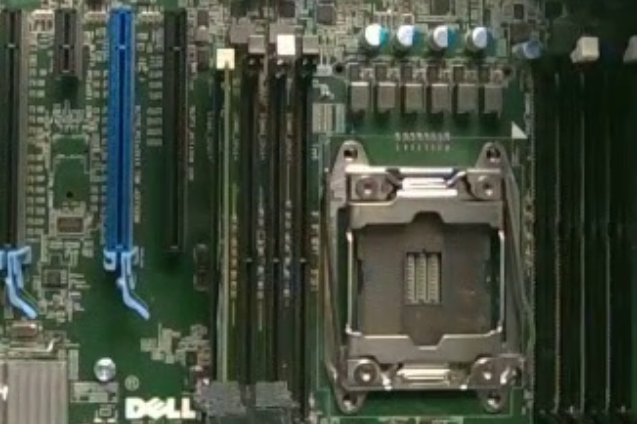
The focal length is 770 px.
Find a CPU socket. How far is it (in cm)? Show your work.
Location: (419, 292)
Opposite edges: (423, 169), (423, 389)
Apparent size = 389 - 169 = 220 px
Actual size: about 8.5 cm
Distance = focal length * actual size / apparent size = 770 * 8.5 / 220 = 29.8 cm
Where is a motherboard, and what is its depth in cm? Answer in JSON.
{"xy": [159, 155], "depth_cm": 29.9}
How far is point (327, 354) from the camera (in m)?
0.296
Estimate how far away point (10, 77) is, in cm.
29.2
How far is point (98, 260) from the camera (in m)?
0.297
